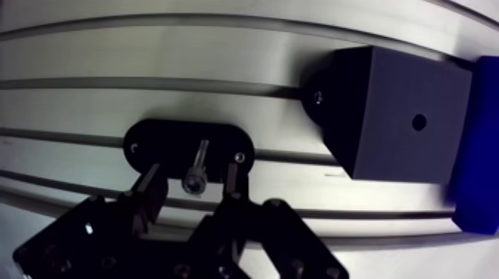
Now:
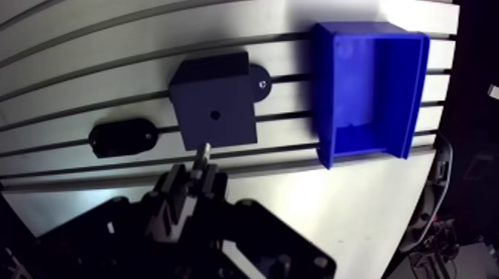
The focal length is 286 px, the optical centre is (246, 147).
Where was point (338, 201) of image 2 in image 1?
out of view
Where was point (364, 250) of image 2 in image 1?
out of view
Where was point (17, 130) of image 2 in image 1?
[10, 95]
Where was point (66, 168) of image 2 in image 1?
[64, 180]
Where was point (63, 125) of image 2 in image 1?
[87, 103]
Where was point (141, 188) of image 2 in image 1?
hidden
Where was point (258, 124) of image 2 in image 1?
hidden
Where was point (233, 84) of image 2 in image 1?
[451, 80]
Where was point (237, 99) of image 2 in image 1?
[450, 103]
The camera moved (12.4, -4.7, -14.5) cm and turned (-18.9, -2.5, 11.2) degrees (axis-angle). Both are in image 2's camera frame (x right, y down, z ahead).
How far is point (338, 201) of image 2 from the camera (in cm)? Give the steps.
Match in image 1: out of view, so can't triangulate
Depth by eye ≈ 42.9 cm
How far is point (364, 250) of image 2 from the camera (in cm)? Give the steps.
Match in image 1: out of view, so can't triangulate
Depth by eye ≈ 51.8 cm
